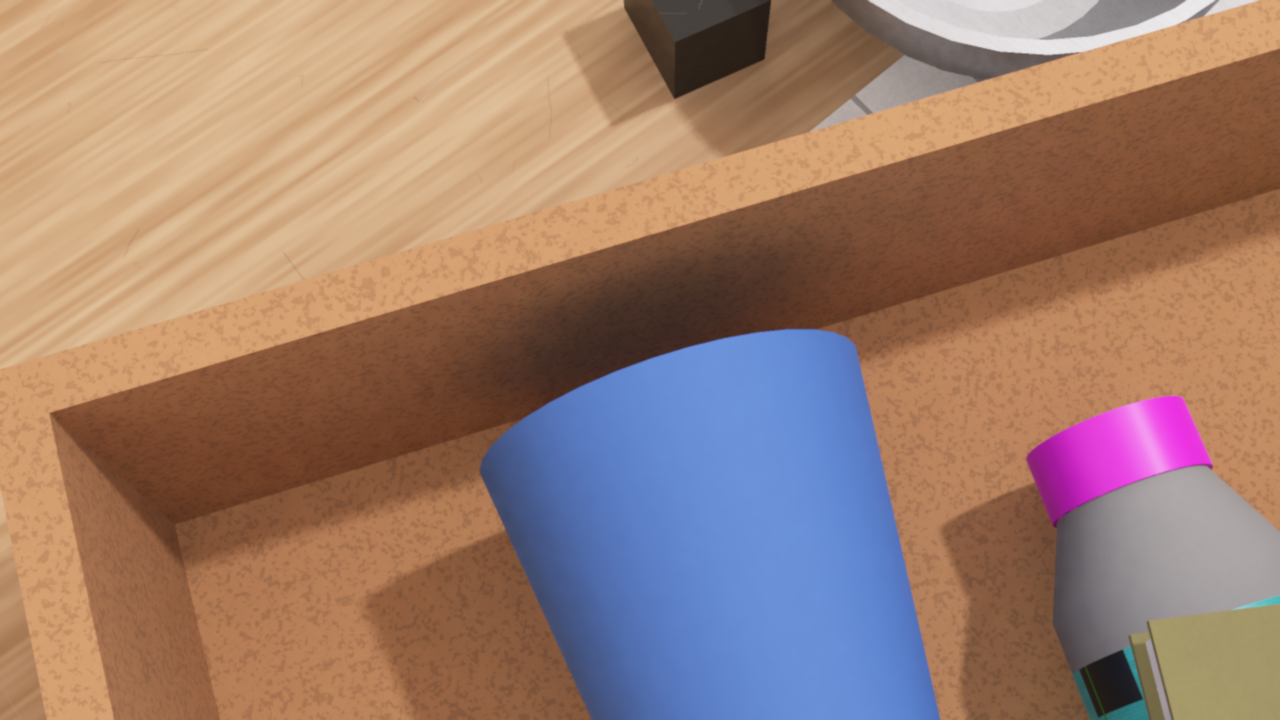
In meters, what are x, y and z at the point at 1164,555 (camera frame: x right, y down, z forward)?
(0.087, 0.032, 0.286)

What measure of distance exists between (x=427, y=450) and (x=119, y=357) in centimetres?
8.2

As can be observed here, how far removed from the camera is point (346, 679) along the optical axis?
323mm

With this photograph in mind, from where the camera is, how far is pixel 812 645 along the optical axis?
0.26 metres

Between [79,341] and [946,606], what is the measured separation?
18.1 cm

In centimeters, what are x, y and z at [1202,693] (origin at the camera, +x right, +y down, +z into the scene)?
(8.2, 4.9, 25.1)

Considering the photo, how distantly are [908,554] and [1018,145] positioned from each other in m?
0.09

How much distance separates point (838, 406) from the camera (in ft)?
0.92

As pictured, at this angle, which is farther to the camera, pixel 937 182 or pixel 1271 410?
pixel 1271 410

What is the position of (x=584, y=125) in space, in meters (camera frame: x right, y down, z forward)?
(-0.012, -0.050, 0.365)

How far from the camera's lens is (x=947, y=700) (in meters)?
0.32

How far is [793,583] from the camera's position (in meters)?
0.26

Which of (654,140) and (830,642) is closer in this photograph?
(830,642)

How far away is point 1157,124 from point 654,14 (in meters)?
0.10

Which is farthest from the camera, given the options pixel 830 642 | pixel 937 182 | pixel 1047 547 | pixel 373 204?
pixel 373 204

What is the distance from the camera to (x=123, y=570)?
0.28 metres

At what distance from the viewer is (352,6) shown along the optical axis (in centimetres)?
37.5

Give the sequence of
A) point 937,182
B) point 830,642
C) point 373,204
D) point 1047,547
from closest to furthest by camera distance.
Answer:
point 830,642
point 937,182
point 1047,547
point 373,204

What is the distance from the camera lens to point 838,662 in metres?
0.26

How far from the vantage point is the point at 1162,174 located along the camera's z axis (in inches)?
12.69

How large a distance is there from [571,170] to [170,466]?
0.11 metres

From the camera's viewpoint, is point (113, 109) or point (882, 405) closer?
point (882, 405)

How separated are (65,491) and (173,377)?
0.077 ft
